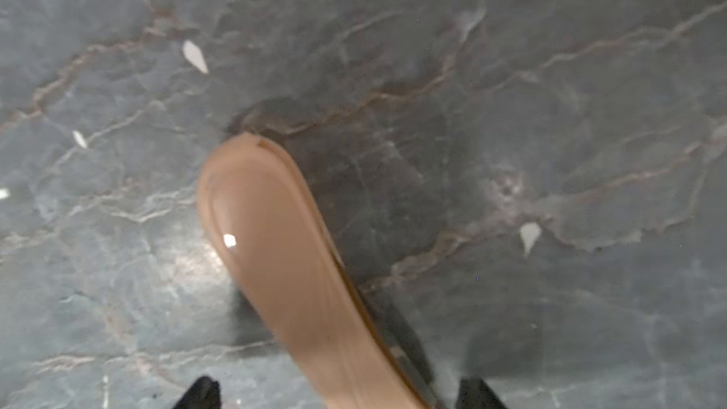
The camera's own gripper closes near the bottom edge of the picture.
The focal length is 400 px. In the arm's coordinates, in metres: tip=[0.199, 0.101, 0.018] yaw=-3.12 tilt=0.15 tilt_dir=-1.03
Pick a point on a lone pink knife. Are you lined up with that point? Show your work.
Lone pink knife: pixel (308, 298)
Where the gripper would land: (346, 395)
Offset right in the image: about -0.008 m
Offset up in the image: about 0.025 m
Image right, in the arm's axes = (cos(yaw), sin(yaw)) = (cos(-3.12), sin(-3.12)) = (-1.000, -0.022)
Image up, in the arm's axes = (-sin(yaw), cos(yaw)) = (0.022, -1.000)
Move = offset right * image right + offset up * image up = -0.008 * (-1.000, -0.022) + 0.025 * (0.022, -1.000) = (0.009, -0.025) m
Target = tip + move = (0.199, 0.101) + (0.009, -0.025) = (0.208, 0.076) m
Distance to move = sqrt(0.009^2 + (-0.025)^2) = 0.027 m
Lined up (within 0.02 m)? 0.027 >= 0.02, so no
